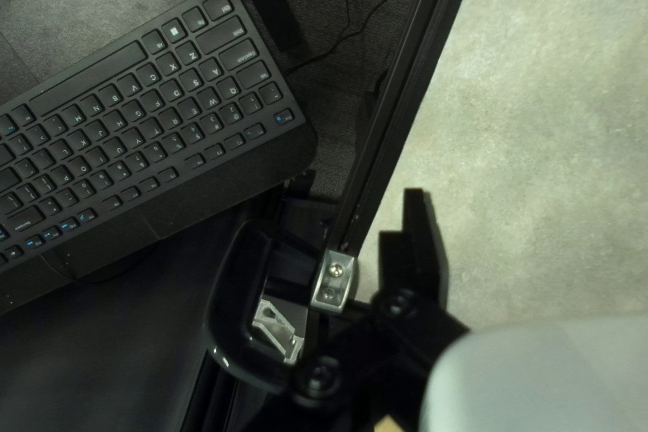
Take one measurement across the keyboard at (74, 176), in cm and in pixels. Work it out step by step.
Physical size ~ 12.7 cm
Opposite edges: (27, 91), (100, 224)
Apparent size = sqrt((100 - 27)**2 + (224 - 91)**2) = 152 px
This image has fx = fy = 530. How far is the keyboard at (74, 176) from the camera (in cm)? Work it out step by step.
Distance = focal length * physical size / apparent size = 530 * 12.7 / 152 = 44.3 cm
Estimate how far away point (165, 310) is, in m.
0.831
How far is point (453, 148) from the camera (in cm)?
29.1
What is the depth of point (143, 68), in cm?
43.1
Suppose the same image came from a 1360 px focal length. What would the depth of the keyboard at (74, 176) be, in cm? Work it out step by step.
Distance = focal length * physical size / apparent size = 1360 * 12.7 / 152 = 113.6 cm
